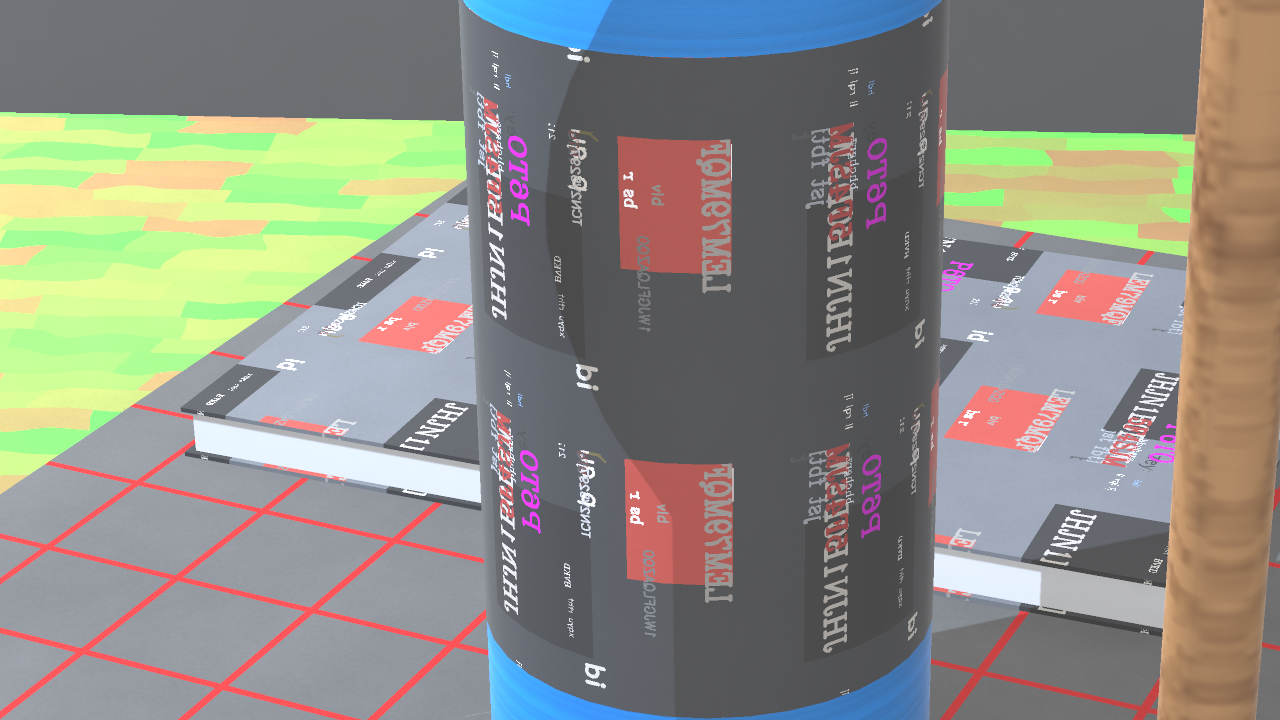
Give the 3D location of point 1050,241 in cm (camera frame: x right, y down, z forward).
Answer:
(10.5, -3.0, 74.6)

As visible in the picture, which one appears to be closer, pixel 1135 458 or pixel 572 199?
pixel 572 199

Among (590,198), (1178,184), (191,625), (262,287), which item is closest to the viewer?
(590,198)

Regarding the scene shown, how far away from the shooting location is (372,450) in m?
0.623

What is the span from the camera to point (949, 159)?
0.803 m

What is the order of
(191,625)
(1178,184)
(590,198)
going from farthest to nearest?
1. (1178,184)
2. (191,625)
3. (590,198)

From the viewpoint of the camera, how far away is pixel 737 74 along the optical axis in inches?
16.50

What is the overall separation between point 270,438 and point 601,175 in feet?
0.727

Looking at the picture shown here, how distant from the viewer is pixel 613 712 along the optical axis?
1.534 ft

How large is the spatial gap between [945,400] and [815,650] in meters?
0.180

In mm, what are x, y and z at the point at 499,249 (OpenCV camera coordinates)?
(-22, -17, 449)

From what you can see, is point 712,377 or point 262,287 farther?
point 262,287

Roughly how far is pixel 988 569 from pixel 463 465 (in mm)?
115

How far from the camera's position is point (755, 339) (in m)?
0.437

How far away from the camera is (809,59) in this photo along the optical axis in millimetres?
421

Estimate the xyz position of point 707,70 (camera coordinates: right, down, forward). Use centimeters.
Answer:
(1.0, -4.1, 41.9)

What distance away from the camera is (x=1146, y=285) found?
689mm

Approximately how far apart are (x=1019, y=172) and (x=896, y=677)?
0.337m

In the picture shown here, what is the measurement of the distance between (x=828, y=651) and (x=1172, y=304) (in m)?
0.242

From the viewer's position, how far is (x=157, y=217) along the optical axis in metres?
0.774

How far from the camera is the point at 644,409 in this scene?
1.452 ft

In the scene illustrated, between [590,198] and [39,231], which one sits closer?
[590,198]

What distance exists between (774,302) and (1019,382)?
217mm
